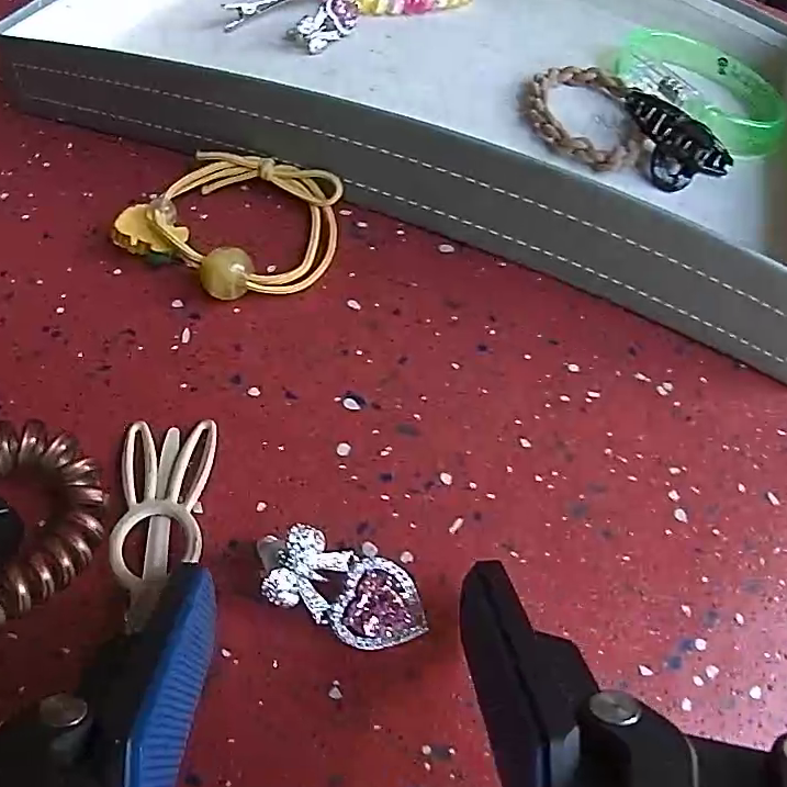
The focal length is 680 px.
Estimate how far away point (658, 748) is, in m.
0.066
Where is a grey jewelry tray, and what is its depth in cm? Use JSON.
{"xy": [751, 263], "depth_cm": 13.7}
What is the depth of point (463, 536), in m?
0.139
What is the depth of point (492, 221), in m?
0.170
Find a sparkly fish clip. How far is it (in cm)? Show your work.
Position in the image: (380, 610)
Opposite edges: (259, 555), (428, 628)
Apparent span = √((428 − 259)² + (628 − 555)²) = 184 px
Physical span ≈ 3.6 cm
Depth = focal length × physical span / apparent span = 680 × 3.6 / 184 = 13.3 cm
